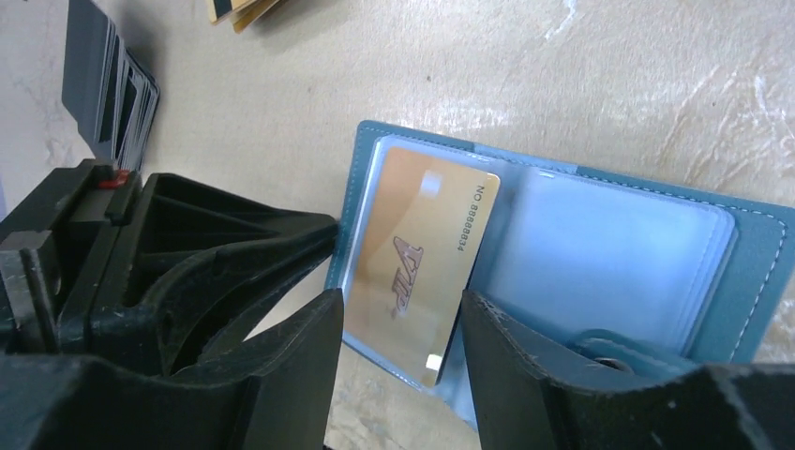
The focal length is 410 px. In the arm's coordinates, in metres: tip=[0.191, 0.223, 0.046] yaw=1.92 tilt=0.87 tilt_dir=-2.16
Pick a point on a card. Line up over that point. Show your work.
Card: pixel (434, 197)
Going straight down, the gripper lands at: (429, 289)
Offset right in the image: about 0.002 m
Offset up in the image: about 0.038 m
Image right, in the arm's axes = (cos(yaw), sin(yaw)) = (cos(1.92), sin(1.92)) = (-0.342, 0.940)
Image up, in the arm's axes = (-sin(yaw), cos(yaw)) = (-0.940, -0.342)
Move = offset right * image right + offset up * image up = 0.002 * (-0.342, 0.940) + 0.038 * (-0.940, -0.342) = (-0.036, -0.011) m
Target = tip + move = (0.191, 0.223) + (-0.036, -0.011) = (0.155, 0.212) m
Length of the move = sqrt((-0.036)^2 + (-0.011)^2) = 0.038 m
Lined up before moving (within 0.02 m)? 0.038 >= 0.02, so no
